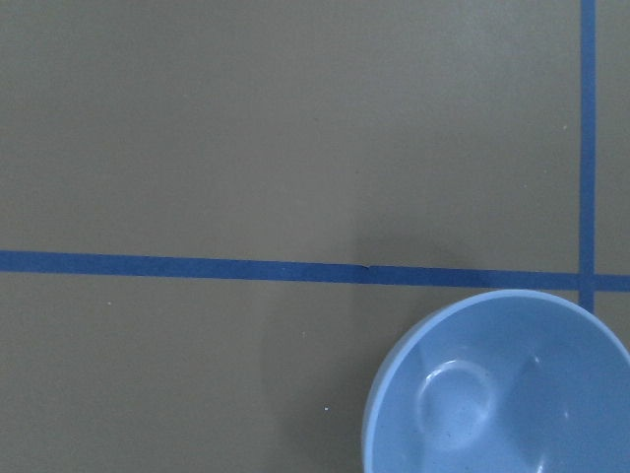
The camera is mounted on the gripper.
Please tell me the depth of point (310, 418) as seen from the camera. 0.234 m
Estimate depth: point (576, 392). 0.225 m
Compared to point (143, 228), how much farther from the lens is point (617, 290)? 0.043 m
